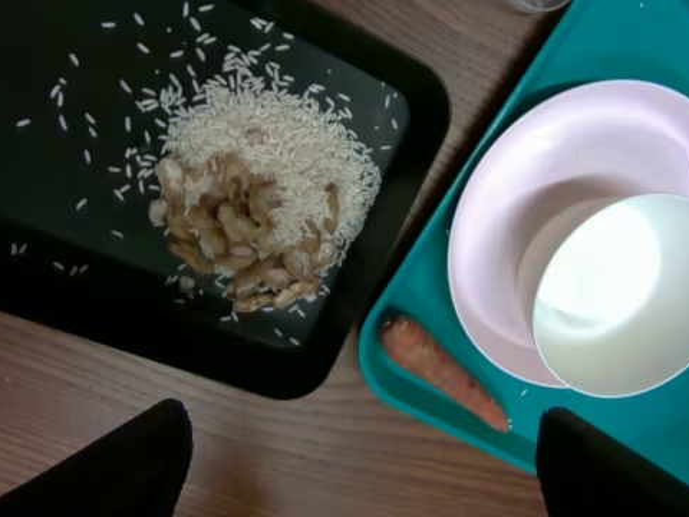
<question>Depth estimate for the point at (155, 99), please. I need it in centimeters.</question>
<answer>23.8</answer>
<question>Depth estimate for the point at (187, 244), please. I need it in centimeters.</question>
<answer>25.5</answer>
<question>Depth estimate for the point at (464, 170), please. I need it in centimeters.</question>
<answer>25.2</answer>
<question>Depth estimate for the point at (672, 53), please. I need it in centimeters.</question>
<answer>25.8</answer>
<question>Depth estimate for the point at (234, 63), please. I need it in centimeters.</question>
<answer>23.6</answer>
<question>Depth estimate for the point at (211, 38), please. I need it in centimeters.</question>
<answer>23.2</answer>
